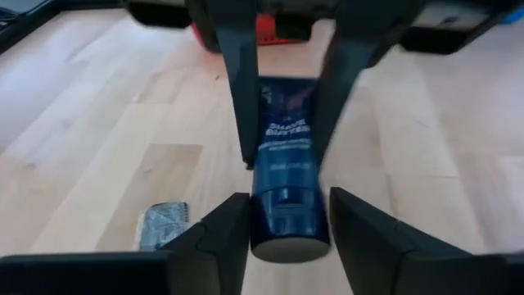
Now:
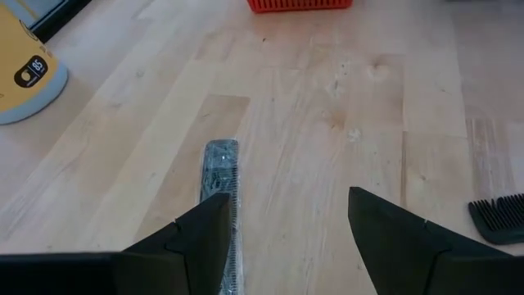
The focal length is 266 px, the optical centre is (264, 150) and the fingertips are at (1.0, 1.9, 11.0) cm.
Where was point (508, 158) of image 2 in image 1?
[510, 200]
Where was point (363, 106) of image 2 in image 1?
[339, 147]
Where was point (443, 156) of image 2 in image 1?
[436, 200]
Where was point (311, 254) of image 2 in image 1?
out of view
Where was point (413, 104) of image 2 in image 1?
[392, 141]
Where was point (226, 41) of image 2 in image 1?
[174, 81]
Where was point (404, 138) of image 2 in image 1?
[388, 182]
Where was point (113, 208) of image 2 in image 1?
out of view
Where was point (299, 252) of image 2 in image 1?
out of view
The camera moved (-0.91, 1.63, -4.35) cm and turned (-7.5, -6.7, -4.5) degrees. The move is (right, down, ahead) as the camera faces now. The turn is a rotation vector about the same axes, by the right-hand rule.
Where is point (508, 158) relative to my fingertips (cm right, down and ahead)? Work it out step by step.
Match in image 1: (510, 200)
Lens distortion: small
With the camera's turn undone = (510, 200) rotated by (7.5, 6.7, 4.5) degrees = (564, 191)
Disparity in x = 564 - 508 = 56 px
Pixels from centre = 564 - 264 = 300 px
Depth = (focal length * move right - pixels from centre * move ahead) / disparity = (266 * (-0.91) - 300 * (-4.35)) / 56 = (-242.06 - (-1305)) / 56 = 1062.94 / 56 = 19.0 cm
Right of the camera ≈ 17.7 cm
Down from the camera ≈ 0.6 cm
Offset = (right, down, depth) - fingertips = (17.7, 0.6, 19.0) - (1.0, 1.9, 11.0) = (16.7, -1.3, 8.0) cm
Between the fingers? no
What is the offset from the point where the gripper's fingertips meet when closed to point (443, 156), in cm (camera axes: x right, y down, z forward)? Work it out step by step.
Match in image 1: (436, 200)
Lens distortion: small
With the camera's turn undone = (436, 200) rotated by (7.5, 6.7, 4.5) degrees = (476, 183)
Disparity in x = 476 - 443 = 33 px
Pixels from centre = 476 - 264 = 212 px
Depth = (focal length * move right - pixels from centre * move ahead) / disparity = (266 * (-0.91) - 212 * (-4.35)) / 33 = (-242.06 - (-922.2)) / 33 = 680.14 / 33 = 20.6 cm
Right of the camera ≈ 14.0 cm
Down from the camera ≈ 0.4 cm
Offset = (right, down, depth) - fingertips = (14.0, 0.4, 20.6) - (1.0, 1.9, 11.0) = (13.0, -1.5, 9.6) cm
Between the fingers? no
